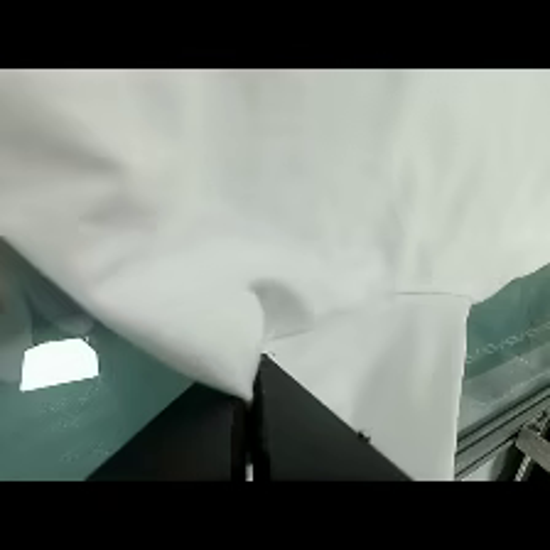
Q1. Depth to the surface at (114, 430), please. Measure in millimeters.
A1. 184mm

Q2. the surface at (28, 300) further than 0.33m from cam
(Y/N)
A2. N

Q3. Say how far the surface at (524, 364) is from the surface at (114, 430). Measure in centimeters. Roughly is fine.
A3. 36cm

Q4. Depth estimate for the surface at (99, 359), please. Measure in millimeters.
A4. 170mm

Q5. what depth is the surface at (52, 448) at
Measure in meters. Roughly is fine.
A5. 0.17m

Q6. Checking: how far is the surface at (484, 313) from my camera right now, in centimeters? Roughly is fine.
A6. 35cm

